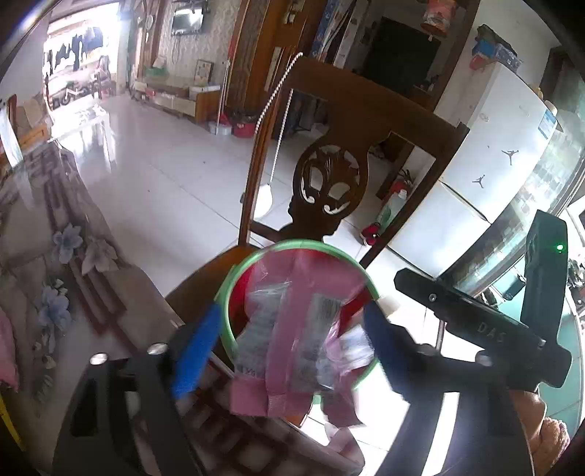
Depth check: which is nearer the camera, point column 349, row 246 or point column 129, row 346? Point column 129, row 346
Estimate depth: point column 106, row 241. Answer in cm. 19.8 cm
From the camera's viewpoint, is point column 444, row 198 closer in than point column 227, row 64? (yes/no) Yes
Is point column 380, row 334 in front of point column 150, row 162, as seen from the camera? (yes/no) Yes
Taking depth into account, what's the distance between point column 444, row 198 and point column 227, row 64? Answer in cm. 194.2 cm
